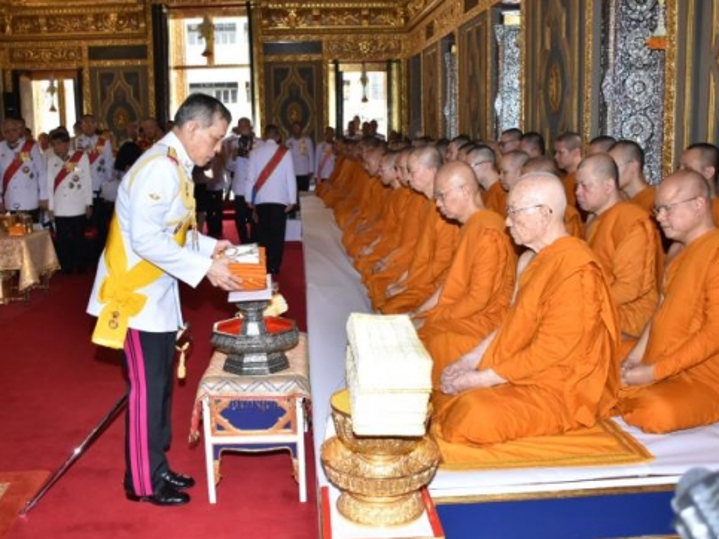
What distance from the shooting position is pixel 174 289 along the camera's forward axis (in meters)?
3.61

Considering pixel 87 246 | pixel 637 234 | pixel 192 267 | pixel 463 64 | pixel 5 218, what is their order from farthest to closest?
pixel 463 64 > pixel 87 246 > pixel 5 218 > pixel 637 234 > pixel 192 267

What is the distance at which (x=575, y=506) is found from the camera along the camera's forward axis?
9.22 ft

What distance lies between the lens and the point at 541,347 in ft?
9.98

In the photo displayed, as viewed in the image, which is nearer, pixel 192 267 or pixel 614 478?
pixel 614 478

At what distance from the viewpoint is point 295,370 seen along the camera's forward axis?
3.66 meters

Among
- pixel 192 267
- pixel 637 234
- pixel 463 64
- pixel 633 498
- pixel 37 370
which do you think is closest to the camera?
pixel 633 498

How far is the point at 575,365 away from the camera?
122 inches

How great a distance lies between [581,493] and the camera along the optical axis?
9.16 feet

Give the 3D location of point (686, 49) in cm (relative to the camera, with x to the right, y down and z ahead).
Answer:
(232, -156, 570)

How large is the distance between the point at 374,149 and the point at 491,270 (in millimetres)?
5512

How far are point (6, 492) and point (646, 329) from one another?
3.14m

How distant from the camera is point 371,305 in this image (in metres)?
5.69

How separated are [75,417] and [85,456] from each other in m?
0.70

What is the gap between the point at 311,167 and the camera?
16669 millimetres

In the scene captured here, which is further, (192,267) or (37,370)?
(37,370)

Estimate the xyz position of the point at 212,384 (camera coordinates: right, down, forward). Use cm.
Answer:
(-65, 51, 352)

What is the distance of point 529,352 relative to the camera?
10.1ft

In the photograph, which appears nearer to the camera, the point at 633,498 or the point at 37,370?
the point at 633,498

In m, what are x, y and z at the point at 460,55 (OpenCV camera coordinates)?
(1.53, -3.23, 12.03)

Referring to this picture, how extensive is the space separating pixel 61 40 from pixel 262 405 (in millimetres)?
15694

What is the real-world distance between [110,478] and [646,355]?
2650mm

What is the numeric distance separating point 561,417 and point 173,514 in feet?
5.82
